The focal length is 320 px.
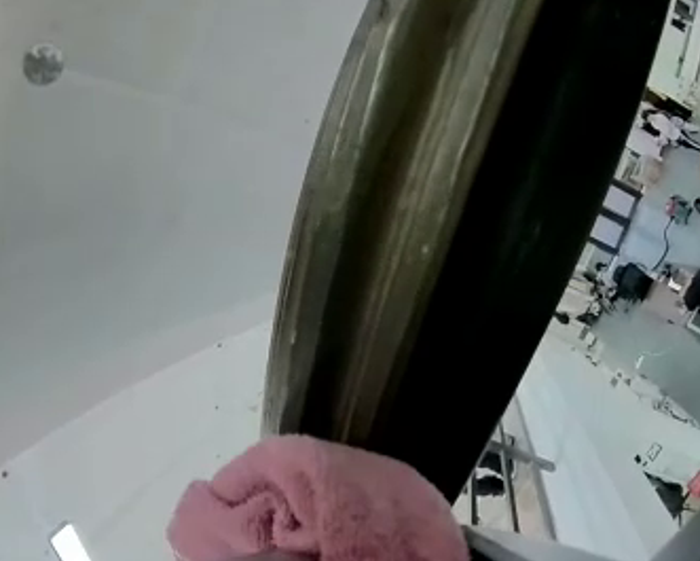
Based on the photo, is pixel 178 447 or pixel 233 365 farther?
pixel 233 365

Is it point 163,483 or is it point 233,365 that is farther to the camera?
point 233,365

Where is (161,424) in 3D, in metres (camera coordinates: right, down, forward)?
(-2.327, 1.558, 3.441)

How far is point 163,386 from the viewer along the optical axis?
134.79 inches

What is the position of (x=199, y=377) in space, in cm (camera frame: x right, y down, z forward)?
(-199.3, 116.4, 399.6)

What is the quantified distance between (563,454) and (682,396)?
3550mm

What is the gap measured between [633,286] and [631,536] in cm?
492.9

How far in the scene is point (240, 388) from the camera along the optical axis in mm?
4921

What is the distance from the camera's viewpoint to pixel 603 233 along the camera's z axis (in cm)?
607.0

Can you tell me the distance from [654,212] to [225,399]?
28.787ft

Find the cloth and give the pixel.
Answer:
(320,498)

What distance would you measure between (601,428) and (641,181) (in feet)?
24.334

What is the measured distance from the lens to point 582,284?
5.877 metres

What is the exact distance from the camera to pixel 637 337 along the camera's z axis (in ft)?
13.078

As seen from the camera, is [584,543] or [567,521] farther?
[567,521]

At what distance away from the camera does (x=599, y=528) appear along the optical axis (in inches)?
26.48

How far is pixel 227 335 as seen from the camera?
6.256ft

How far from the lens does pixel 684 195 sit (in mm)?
4055

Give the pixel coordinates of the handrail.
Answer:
[481,155]
